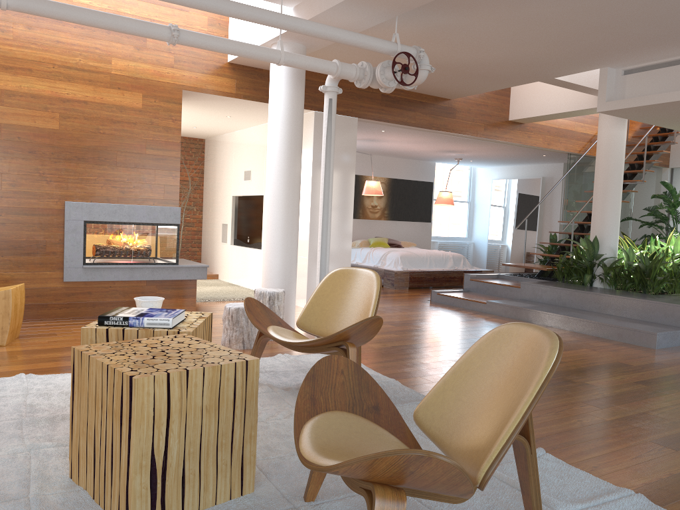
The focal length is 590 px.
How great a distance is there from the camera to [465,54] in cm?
570

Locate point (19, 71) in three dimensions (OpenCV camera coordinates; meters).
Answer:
(-2.78, -1.59, 5.11)

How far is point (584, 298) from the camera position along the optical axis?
22.0ft

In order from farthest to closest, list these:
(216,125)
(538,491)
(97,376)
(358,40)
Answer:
(216,125)
(358,40)
(97,376)
(538,491)

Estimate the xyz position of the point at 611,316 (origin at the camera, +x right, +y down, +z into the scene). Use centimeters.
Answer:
(291, 66, 631)

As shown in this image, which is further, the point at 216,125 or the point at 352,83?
the point at 216,125

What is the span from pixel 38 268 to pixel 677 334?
5944 millimetres

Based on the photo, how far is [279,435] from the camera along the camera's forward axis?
2829mm

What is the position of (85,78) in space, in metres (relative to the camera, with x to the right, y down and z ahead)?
(-2.33, -1.62, 5.40)

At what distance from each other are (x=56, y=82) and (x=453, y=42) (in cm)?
359

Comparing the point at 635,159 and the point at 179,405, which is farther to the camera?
the point at 635,159

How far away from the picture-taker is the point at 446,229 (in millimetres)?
13080

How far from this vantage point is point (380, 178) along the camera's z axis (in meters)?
11.7

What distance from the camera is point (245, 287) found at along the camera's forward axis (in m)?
8.26

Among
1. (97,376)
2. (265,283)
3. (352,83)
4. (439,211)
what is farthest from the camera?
(439,211)

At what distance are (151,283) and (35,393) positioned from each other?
2655 mm

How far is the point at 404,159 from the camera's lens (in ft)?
39.4

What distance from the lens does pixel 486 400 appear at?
1.91 m

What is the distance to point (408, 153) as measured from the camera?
11.0 metres

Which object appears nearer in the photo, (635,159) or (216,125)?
(216,125)

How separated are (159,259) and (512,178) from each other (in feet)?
28.2

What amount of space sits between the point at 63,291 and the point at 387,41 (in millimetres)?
3639

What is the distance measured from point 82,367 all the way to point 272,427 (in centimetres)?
107
